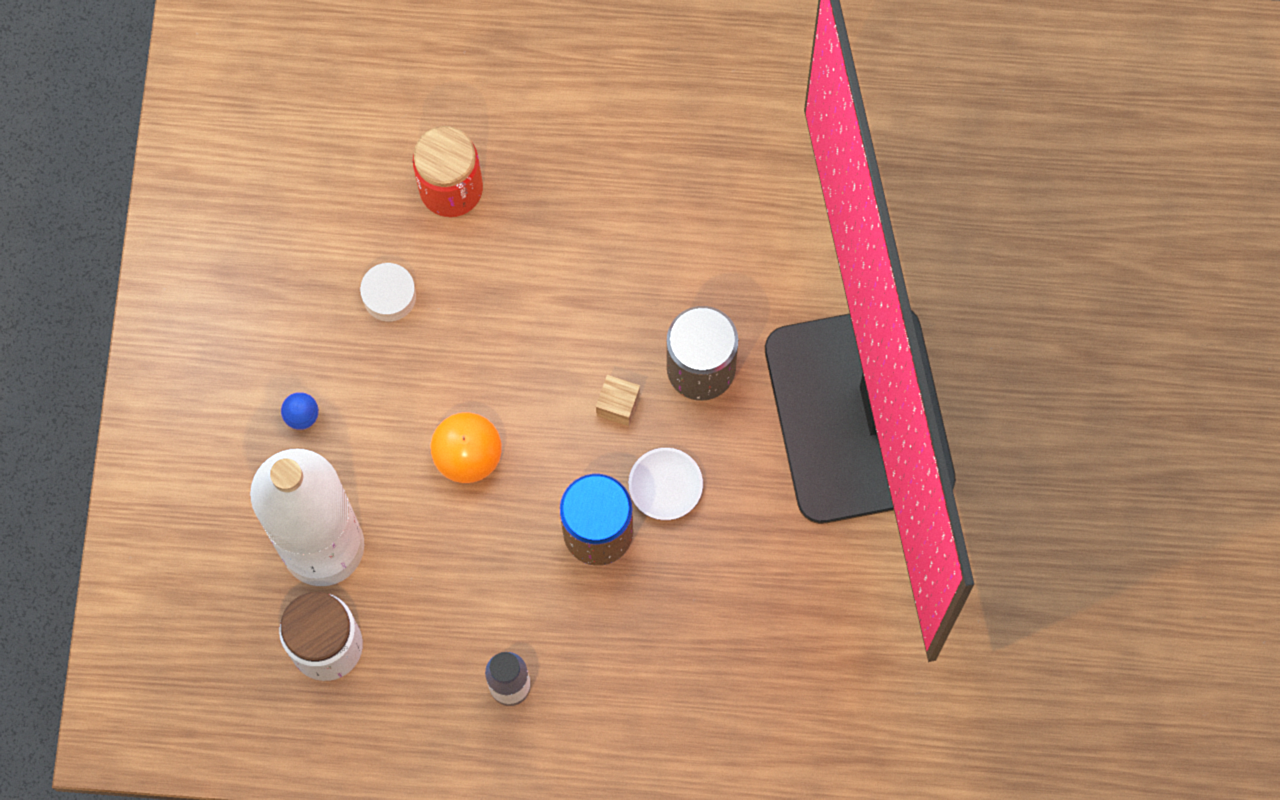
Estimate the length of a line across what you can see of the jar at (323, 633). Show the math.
Actual size ≈ 7.4 cm
Endpoints: (290, 656), (351, 615)
Apparent size = sqrt((351 - 290)^2 + (656 - 615)^2) = 73 px
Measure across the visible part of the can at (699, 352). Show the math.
Actual size ≈ 7.1 cm
Endpoints: (667, 352), (736, 354)
Apparent size = sqrt((736 - 667)^2 + (354 - 352)^2) = 69 px
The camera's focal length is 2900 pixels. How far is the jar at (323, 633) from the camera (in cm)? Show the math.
Distance from the camera = focal length * actual size / apparent size = 2900 * 7.4 / 73 = 294.0 cm
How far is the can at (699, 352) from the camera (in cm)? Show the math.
Distance from the camera = focal length * actual size / apparent size = 2900 * 7.1 / 69 = 298.4 cm
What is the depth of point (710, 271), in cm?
312.5
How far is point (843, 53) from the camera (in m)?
2.647
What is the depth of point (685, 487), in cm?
305.7
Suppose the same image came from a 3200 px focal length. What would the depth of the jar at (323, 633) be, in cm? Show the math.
Distance from the camera = focal length * actual size / apparent size = 3200 * 7.4 / 73 = 324.4 cm
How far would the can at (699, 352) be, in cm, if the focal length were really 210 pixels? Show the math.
Distance from the camera = focal length * actual size / apparent size = 210 * 7.1 / 69 = 21.6 cm
